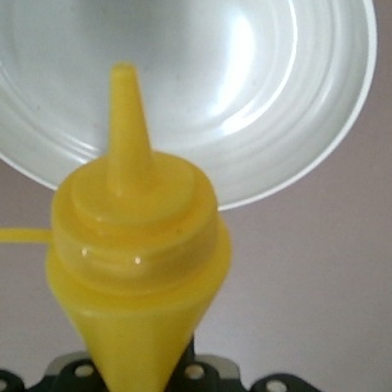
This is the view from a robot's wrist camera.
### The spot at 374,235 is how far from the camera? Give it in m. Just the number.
0.359

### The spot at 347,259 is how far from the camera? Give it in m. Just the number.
0.385

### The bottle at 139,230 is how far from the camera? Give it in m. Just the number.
0.106

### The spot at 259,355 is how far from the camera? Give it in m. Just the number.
0.548

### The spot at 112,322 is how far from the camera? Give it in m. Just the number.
0.110

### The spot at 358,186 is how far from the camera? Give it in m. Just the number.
0.317

